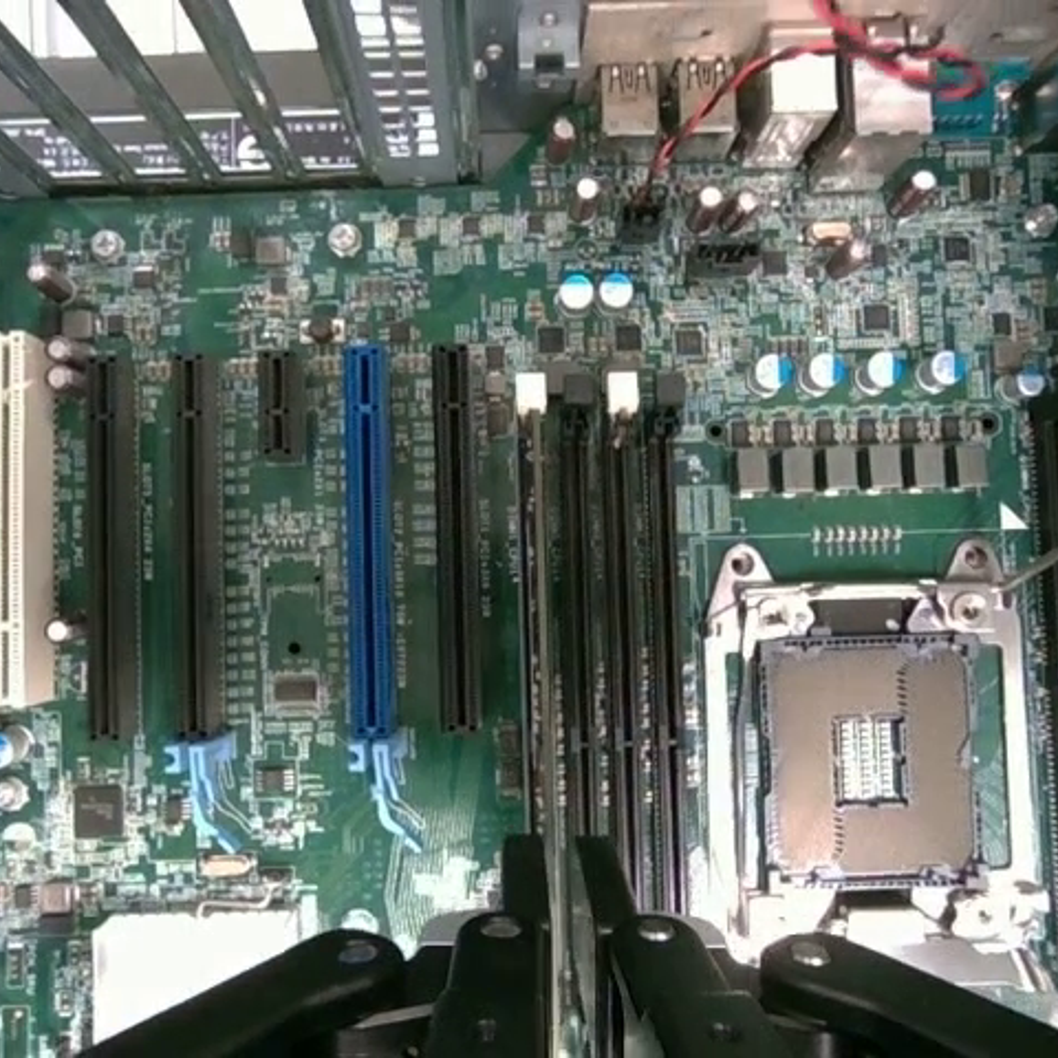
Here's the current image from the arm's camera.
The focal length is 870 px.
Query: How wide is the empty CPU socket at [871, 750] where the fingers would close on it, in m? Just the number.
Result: 0.046
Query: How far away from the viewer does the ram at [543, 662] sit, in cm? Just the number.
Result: 20.2
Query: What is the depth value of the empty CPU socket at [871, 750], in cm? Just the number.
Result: 20.4
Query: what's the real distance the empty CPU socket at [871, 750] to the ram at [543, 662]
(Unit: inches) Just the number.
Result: 3.2
